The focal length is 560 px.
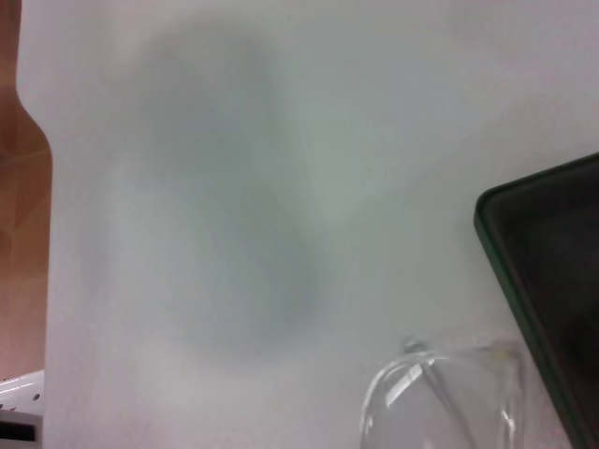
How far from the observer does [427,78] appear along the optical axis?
26.5cm

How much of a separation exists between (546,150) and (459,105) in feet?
0.14

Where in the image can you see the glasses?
(440, 403)

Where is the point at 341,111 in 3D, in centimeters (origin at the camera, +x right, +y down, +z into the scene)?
(1.7, -5.4, 26.6)

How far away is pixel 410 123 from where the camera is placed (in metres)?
0.26

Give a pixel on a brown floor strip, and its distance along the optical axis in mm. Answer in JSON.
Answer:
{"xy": [19, 235], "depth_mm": 1288}

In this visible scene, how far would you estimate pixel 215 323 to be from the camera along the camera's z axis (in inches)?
9.34

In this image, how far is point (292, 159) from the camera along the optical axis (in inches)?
10.28

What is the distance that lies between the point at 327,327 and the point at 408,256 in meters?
0.04

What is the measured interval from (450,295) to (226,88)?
0.489 ft

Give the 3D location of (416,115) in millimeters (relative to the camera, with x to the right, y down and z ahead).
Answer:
(50, -50, 259)

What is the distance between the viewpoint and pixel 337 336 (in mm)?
226

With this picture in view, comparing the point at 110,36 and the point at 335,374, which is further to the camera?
the point at 110,36

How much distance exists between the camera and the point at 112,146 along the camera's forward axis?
0.28 m

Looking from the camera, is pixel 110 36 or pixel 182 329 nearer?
pixel 182 329

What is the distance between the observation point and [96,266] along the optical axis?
25.8 cm

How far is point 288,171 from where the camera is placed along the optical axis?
25.9 centimetres

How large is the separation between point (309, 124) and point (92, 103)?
11.7 centimetres

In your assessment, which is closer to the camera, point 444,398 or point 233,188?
point 444,398

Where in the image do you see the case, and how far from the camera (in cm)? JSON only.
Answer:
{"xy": [552, 271], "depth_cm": 20.6}
